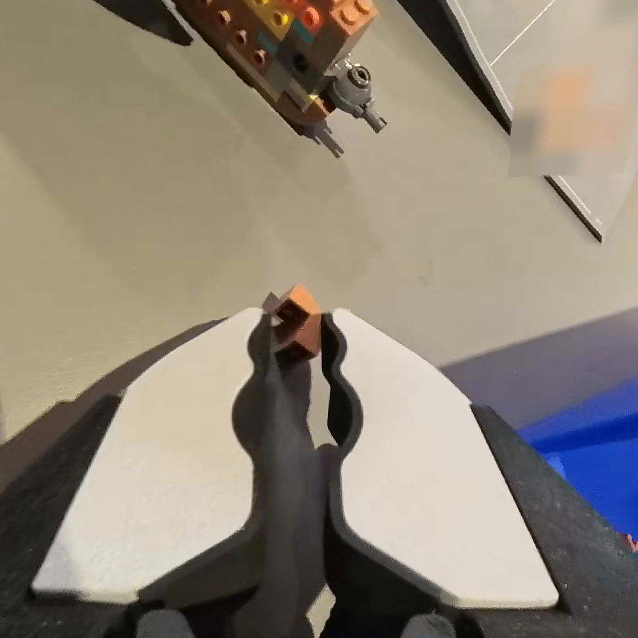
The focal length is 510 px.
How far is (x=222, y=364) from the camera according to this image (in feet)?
0.340

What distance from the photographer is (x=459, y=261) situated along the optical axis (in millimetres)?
205

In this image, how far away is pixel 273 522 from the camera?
14.1cm

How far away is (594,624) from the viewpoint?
6.1cm

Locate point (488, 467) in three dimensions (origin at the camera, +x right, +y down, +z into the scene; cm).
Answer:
(2.7, 2.4, 8.3)

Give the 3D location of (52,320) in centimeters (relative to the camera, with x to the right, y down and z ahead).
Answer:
(-6.9, 0.1, 13.0)

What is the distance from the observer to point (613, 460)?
209 mm

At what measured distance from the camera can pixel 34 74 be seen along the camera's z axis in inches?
5.80

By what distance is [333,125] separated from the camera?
0.195 metres

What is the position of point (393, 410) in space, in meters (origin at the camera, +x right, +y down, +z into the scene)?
(0.014, 0.017, 0.094)

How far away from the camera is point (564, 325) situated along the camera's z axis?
0.734ft

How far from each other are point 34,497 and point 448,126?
0.687 feet

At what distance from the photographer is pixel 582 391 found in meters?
0.216
